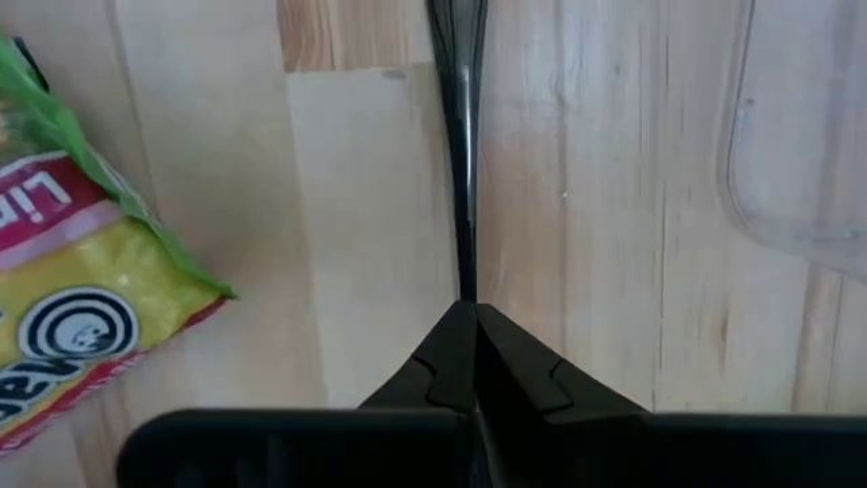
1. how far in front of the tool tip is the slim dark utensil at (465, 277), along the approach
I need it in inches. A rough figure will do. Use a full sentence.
The approach-axis offset between the TCP and the slim dark utensil at (465, 277) is 1 in.
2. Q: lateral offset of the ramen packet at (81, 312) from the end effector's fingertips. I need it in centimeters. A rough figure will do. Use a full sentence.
The left/right displacement of the ramen packet at (81, 312) relative to the tool tip is 10 cm left.
